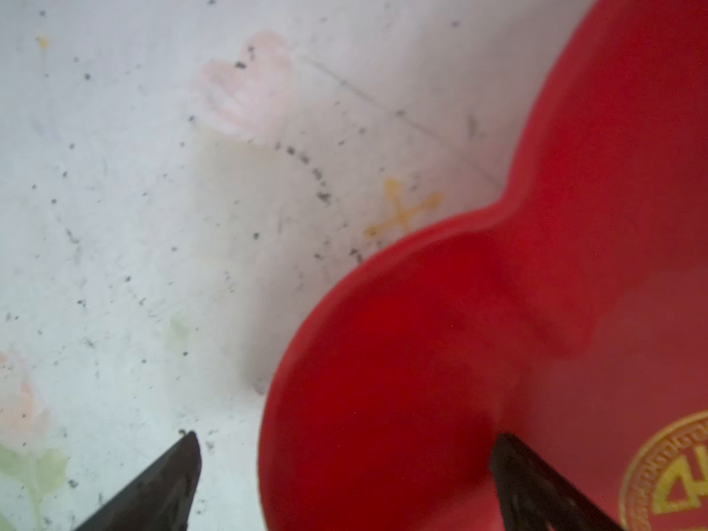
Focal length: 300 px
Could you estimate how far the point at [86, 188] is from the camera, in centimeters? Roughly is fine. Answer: 12 cm
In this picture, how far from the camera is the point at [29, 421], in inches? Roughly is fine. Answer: 5 in
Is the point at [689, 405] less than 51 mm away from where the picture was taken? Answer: no
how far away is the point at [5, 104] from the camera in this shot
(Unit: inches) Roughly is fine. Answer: 5 in
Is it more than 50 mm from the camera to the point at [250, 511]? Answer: yes
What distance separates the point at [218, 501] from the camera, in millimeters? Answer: 119 mm
